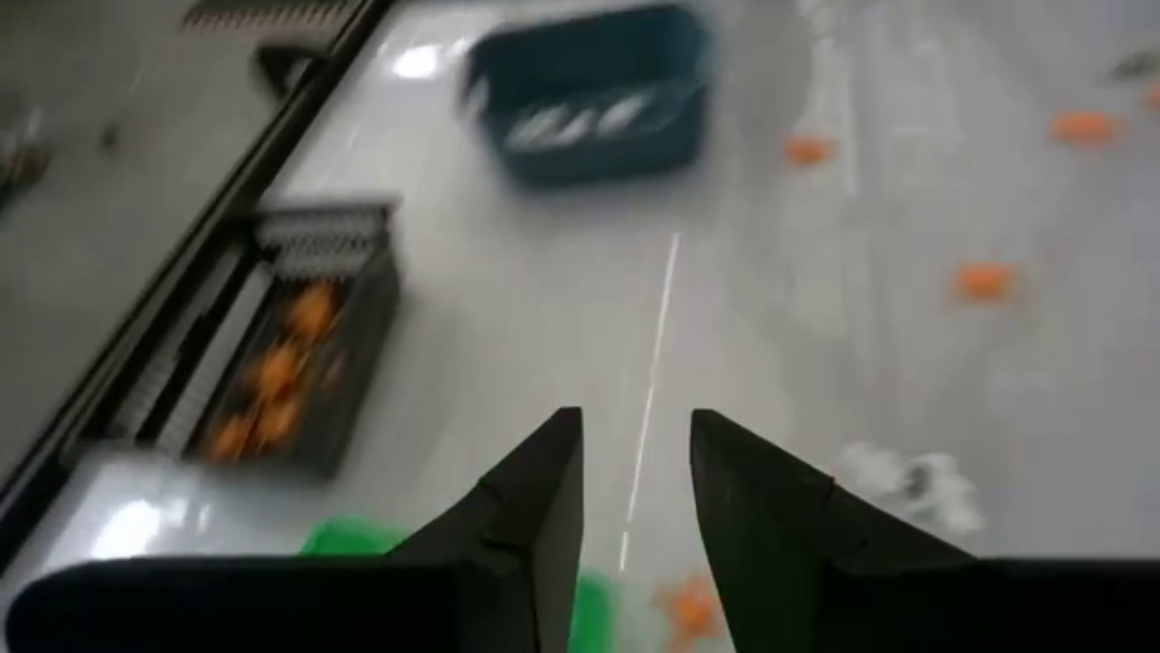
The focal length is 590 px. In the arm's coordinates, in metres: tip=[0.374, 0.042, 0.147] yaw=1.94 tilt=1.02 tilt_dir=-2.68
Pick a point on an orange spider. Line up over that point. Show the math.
Orange spider: pixel (691, 604)
Spot straight below the gripper: (671, 615)
Offset right in the image ≈ 0.009 m
Offset up in the image ≈ 0.003 m
Image right, in the arm's axes = (cos(yaw), sin(yaw)) = (cos(1.94), sin(1.94)) = (-0.361, 0.933)
Image up, in the arm's axes = (-sin(yaw), cos(yaw)) = (-0.933, -0.361)
Move = offset right · image right + offset up · image up = 0.009 · (-0.361, 0.933) + 0.003 · (-0.933, -0.361) = (-0.006, 0.007) m
Goal = tip + move = (0.374, 0.042) + (-0.006, 0.007) = (0.368, 0.049) m
Distance to move = √((-0.006)² + 0.007²) = 0.009 m
Lined up before the move (within 0.02 m)? 0.009 < 0.02, so yes
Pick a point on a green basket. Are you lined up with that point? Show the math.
Green basket: pixel (345, 536)
Spot straight below the gripper: (671, 615)
Offset right in the image ≈ -0.110 m
Offset up in the image ≈ 0.017 m
Image right, in the arm's axes = (cos(yaw), sin(yaw)) = (cos(1.94), sin(1.94)) = (-0.361, 0.933)
Image up, in the arm's axes = (-sin(yaw), cos(yaw)) = (-0.933, -0.361)
Move = offset right · image right + offset up · image up = -0.110 · (-0.361, 0.933) + 0.017 · (-0.933, -0.361) = (0.024, -0.109) m
Goal = tip + move = (0.374, 0.042) + (0.024, -0.109) = (0.398, -0.067) m
Distance to move = √(0.024² + (-0.109)²) = 0.112 m
Lined up (within 0.02 m)? 0.112 ≥ 0.02, so no
